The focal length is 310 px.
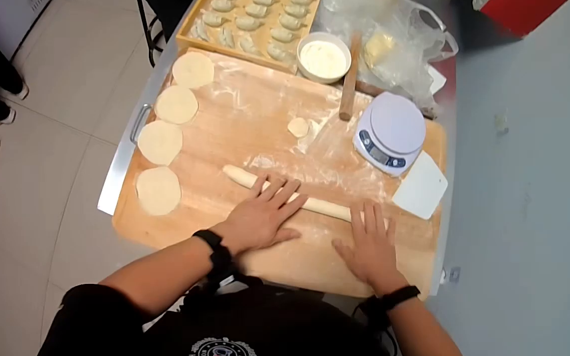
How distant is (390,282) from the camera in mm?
477

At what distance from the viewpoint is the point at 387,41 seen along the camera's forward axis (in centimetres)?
72.0

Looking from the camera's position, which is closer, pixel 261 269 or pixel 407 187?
pixel 261 269

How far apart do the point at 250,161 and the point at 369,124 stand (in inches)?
10.48

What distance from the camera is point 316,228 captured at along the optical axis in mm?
615

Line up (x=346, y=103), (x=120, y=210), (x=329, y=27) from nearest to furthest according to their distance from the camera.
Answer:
(x=120, y=210) → (x=346, y=103) → (x=329, y=27)

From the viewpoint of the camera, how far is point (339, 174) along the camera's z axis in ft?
2.110

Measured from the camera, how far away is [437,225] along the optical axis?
0.658 m

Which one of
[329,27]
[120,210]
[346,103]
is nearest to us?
[120,210]

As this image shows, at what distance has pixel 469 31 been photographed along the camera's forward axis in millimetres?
967

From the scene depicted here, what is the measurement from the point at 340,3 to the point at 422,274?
70.1cm

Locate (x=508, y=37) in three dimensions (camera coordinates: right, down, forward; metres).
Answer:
(0.808, -0.486, 0.815)

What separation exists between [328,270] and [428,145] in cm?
38.2

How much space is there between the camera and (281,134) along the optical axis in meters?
0.638

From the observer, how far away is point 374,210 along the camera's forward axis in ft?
2.024

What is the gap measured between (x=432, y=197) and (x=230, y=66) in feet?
1.810

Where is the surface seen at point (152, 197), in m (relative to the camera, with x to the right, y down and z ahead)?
(-0.258, 0.044, 0.566)

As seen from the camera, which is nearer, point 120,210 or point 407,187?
point 120,210

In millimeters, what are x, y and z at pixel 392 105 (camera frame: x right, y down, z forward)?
(244, -161, 657)

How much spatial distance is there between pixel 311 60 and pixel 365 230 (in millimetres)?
402

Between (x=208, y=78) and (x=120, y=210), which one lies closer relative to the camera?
(x=120, y=210)

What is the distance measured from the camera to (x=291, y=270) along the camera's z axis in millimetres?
585

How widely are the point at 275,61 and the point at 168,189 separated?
368mm
